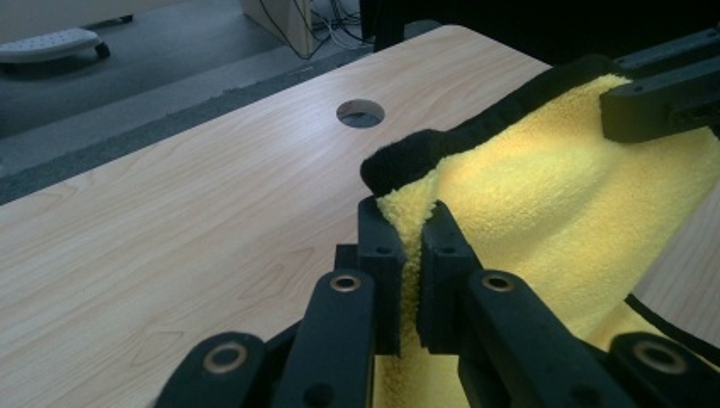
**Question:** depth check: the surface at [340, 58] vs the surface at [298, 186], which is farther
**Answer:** the surface at [340, 58]

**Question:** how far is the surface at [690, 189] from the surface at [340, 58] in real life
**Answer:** 157.7 centimeters

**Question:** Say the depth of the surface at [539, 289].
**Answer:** 14.4 centimeters

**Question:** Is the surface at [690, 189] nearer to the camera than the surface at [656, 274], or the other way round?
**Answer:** the surface at [690, 189]

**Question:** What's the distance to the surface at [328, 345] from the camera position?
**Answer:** 5.7 centimeters

